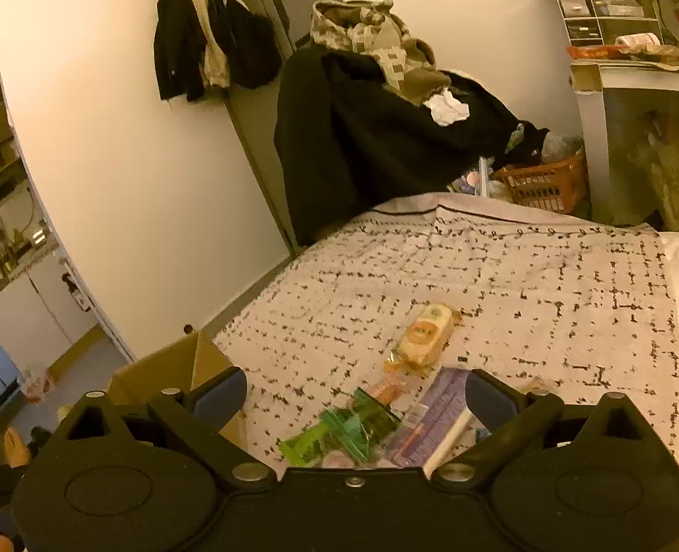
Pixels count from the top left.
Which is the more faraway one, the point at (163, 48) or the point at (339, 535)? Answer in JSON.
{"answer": "point at (163, 48)"}
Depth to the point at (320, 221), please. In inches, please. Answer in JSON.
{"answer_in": 27}
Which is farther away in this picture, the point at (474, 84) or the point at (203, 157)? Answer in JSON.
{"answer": "point at (203, 157)"}
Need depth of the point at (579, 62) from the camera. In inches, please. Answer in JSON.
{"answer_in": 12}
